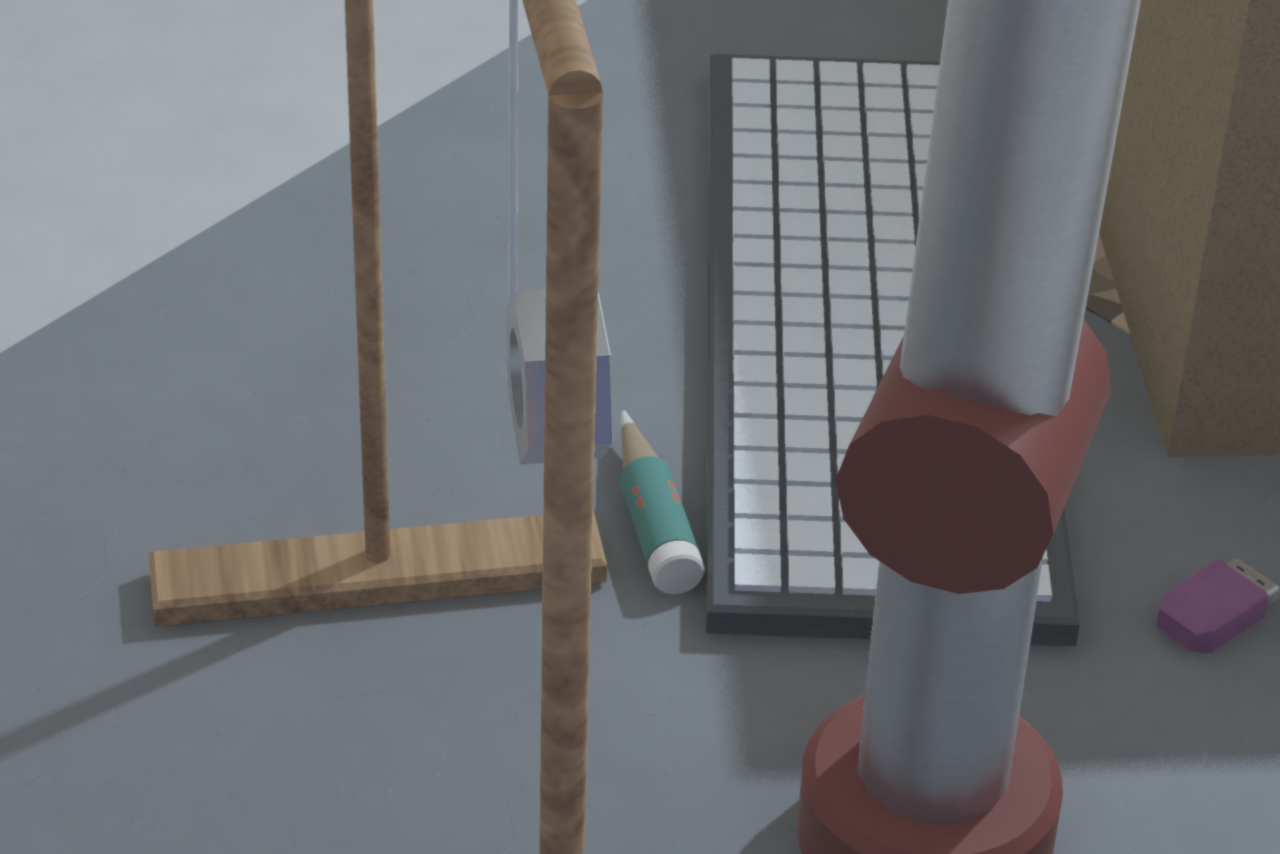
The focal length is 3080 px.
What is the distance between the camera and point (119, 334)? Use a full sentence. As far as I can tell, point (119, 334) is 1.20m from the camera.
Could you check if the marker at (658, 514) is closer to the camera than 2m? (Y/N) Y
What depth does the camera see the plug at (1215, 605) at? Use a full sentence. Looking through the camera, the plug at (1215, 605) is about 1.08m away.
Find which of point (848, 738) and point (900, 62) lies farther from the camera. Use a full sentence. Measured from the camera, the farther of point (848, 738) and point (900, 62) is point (900, 62).
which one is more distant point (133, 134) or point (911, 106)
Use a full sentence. In this photo, of point (133, 134) and point (911, 106), the more distant one is point (133, 134).
